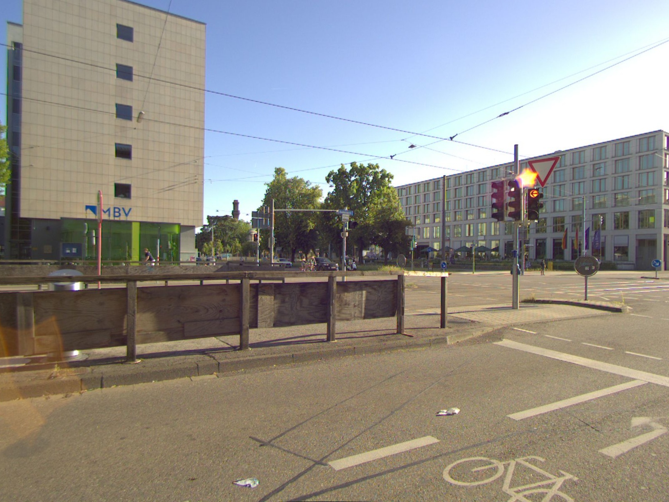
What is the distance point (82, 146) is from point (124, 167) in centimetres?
346

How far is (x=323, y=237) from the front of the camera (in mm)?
78096

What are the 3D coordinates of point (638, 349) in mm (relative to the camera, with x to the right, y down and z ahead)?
(4957, 1544, 6779)

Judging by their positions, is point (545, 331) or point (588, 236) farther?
point (588, 236)

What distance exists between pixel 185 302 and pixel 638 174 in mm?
88711

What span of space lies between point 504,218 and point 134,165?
33.8m

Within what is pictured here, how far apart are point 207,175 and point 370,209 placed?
28.3 meters

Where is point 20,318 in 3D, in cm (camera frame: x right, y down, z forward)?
(-343, 71, 445)

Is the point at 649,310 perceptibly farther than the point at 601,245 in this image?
No

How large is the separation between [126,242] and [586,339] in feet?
121

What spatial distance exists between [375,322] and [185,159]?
34808 mm

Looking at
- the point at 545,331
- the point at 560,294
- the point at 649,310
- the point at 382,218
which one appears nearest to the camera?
the point at 545,331

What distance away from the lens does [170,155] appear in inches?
1478

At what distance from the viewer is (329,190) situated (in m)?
72.0

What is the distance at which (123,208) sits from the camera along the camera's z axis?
3548cm

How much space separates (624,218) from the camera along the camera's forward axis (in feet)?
245

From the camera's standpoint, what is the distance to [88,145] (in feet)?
112

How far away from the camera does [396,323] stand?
718cm

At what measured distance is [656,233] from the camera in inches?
2777

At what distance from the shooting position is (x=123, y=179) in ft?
117

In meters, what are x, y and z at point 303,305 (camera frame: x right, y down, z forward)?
(-0.48, 0.80, 6.31)

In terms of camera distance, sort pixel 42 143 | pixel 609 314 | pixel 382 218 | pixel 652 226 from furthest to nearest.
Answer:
pixel 652 226
pixel 382 218
pixel 42 143
pixel 609 314

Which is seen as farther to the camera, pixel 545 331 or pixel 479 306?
pixel 479 306
